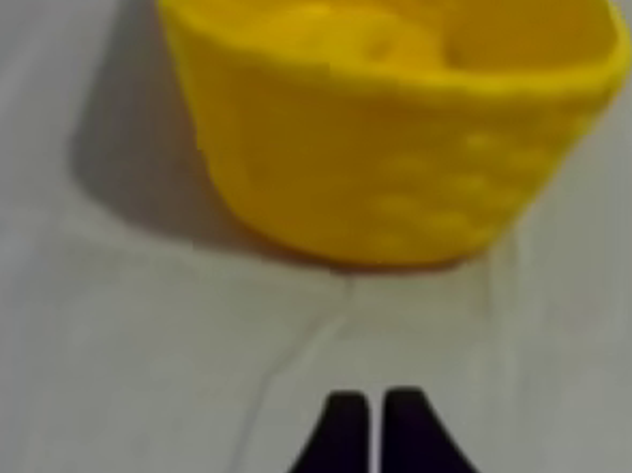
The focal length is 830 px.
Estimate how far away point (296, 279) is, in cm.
37.7
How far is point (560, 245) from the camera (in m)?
0.422
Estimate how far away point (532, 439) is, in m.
0.334
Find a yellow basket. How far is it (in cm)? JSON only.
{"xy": [435, 28], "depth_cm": 50.7}
